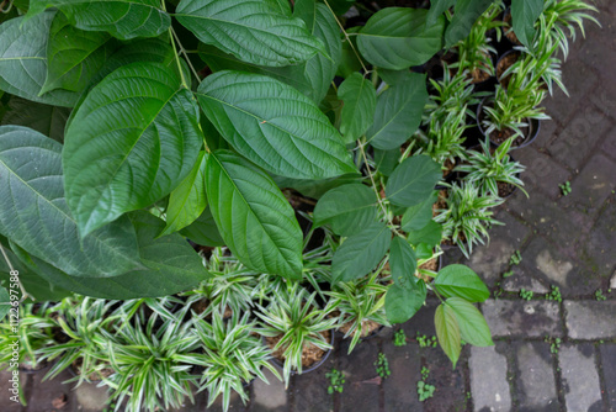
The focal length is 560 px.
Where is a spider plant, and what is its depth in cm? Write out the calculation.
Pixel: (296, 325)
Edge pixels: (287, 385), (301, 286)
Apparent span = sqrt((301 - 287)^2 + (385 - 286)^2) = 100 px
True span: about 22.0 cm
Distance = focal length * true span / apparent span = 560 * 22.0 / 100 = 123.2 cm
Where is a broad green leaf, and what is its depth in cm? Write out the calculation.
Pixel: (141, 283)
Edge pixels: (47, 280), (200, 258)
Apparent span = sqrt((200 - 47)^2 + (280 - 258)^2) = 155 px
True span: about 18.5 cm
Distance = focal length * true span / apparent span = 560 * 18.5 / 155 = 66.8 cm
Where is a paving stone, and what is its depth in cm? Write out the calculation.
Pixel: (522, 318)
Edge pixels: (483, 313), (559, 321)
Apparent span = sqrt((559 - 483)^2 + (321 - 313)^2) = 76 px
True span: about 19.3 cm
Distance = focal length * true span / apparent span = 560 * 19.3 / 76 = 142.2 cm
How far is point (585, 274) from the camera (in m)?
1.44
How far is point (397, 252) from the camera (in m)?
0.87
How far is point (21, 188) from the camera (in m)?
0.60
